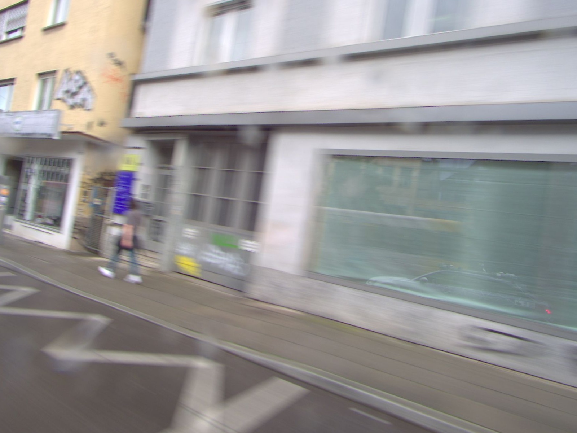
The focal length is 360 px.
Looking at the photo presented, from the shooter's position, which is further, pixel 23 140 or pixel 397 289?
pixel 23 140

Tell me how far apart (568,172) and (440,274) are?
1.97 m

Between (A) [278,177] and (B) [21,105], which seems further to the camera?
(B) [21,105]

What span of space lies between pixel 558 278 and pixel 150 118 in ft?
27.4

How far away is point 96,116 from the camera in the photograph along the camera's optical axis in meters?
10.5

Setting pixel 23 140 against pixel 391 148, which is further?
pixel 23 140

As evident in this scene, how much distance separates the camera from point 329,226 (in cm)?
605

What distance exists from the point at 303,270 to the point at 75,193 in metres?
7.87

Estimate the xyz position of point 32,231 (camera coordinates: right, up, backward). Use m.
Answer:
(-8.18, -0.47, -11.32)

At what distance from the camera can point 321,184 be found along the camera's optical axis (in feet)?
20.4

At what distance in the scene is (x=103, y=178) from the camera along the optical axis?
10835mm

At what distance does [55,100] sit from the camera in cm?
1152

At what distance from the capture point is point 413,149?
5.50 m

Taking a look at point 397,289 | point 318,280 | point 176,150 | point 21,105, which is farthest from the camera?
point 21,105

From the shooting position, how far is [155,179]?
9261 mm

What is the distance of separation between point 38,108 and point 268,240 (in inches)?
440

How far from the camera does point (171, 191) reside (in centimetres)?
822

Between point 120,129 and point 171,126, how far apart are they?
408 cm

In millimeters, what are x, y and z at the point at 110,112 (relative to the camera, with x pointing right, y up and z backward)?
(-5405, 3031, -10884)

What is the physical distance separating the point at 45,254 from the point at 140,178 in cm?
326

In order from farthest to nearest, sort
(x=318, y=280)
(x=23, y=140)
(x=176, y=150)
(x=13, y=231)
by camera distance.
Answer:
(x=13, y=231) > (x=23, y=140) > (x=176, y=150) > (x=318, y=280)

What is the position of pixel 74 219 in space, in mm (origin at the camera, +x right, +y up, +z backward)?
(-6208, -80, -10294)

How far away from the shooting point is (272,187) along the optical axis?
6.72 m
